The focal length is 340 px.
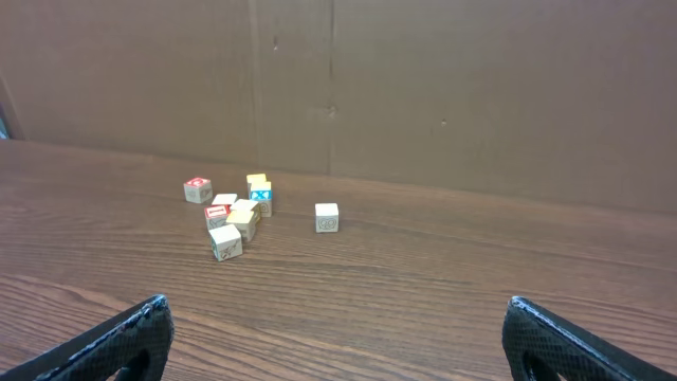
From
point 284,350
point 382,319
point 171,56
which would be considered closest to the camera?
point 284,350

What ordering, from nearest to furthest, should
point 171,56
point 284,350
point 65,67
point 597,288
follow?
point 284,350, point 597,288, point 171,56, point 65,67

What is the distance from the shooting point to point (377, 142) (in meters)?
0.60

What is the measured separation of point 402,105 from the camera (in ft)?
1.86

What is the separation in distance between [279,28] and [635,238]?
2.017ft

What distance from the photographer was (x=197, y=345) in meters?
0.30

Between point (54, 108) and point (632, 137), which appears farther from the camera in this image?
point (54, 108)

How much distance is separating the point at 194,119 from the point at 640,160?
2.507 feet

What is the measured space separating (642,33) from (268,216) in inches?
22.21

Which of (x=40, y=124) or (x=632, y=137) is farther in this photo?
(x=40, y=124)

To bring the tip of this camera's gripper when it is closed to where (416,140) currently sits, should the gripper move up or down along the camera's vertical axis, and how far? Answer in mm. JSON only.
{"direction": "up", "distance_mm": 118}

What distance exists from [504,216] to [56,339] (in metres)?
0.56

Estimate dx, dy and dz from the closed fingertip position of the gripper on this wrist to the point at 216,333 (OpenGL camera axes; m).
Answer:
(-0.110, -0.098, -0.220)

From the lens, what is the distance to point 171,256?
0.42 m

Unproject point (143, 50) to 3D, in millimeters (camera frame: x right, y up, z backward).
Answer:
(-365, 264, -645)

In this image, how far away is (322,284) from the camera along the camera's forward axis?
14.88 inches

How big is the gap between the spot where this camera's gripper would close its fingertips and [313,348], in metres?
0.23

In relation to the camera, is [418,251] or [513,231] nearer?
[418,251]

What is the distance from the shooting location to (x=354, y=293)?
0.36 metres

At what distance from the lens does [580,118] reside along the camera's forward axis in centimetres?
50.8

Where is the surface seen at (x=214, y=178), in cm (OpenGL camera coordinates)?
(-22.2, 2.0, -62.7)

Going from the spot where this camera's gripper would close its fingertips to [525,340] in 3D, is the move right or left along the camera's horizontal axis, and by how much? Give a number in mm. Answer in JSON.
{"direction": "right", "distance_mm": 47}

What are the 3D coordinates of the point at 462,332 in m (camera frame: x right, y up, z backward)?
(0.120, -0.135, -0.321)

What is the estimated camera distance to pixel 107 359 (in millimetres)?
69

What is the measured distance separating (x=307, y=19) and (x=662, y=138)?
1.831ft

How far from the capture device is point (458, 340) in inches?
12.33

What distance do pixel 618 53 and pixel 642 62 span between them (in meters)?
0.03
